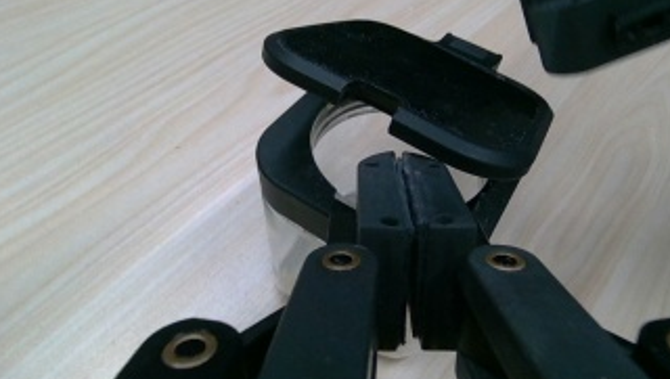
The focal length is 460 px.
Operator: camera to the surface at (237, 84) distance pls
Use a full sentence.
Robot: The z-distance from the camera to the surface at (237, 84) is 0.276 m.
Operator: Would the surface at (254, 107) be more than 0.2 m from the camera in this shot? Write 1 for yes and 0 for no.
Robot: 1
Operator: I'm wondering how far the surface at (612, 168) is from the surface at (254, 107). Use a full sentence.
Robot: The surface at (254, 107) and the surface at (612, 168) sit about 0.208 m from each other.
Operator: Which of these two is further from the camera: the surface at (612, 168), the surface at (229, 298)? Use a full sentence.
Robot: Of the surface at (612, 168) and the surface at (229, 298), the more remote from the camera is the surface at (612, 168).
